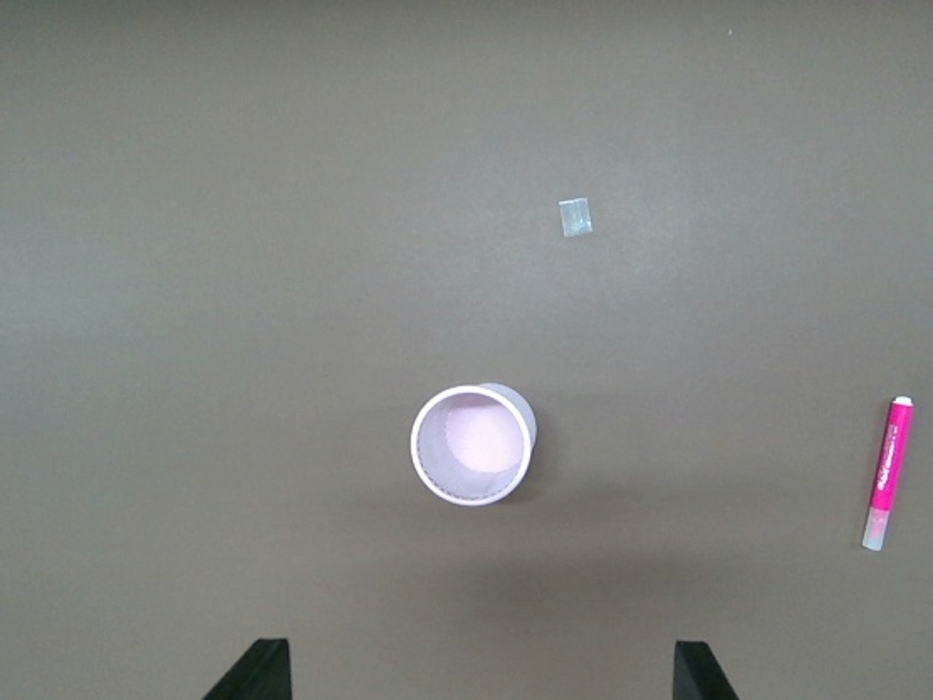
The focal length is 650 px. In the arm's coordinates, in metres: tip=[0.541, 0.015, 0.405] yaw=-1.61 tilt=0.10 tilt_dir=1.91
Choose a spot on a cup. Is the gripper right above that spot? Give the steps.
Cup: at (474, 432)
Spot straight below the gripper: (559, 421)
Error right in the picture: about -0.075 m
Error up in the picture: about -0.008 m
Picture right, in the arm's axes = (cos(yaw), sin(yaw)) = (cos(-1.61), sin(-1.61)) = (-0.039, -0.999)
Picture up, in the arm's axes = (-sin(yaw), cos(yaw)) = (0.999, -0.039)
Move = error right * picture right + error up * picture up = -0.075 * (-0.039, -0.999) + (-0.008) * (0.999, -0.039) = (-0.005, 0.075) m
New position = tip + move = (0.541, 0.015) + (-0.005, 0.075) = (0.536, 0.090) m
Length of the move = sqrt((-0.005)^2 + 0.075^2) = 0.075 m
Lined up (within 0.02 m)? 0.075 >= 0.02, so no
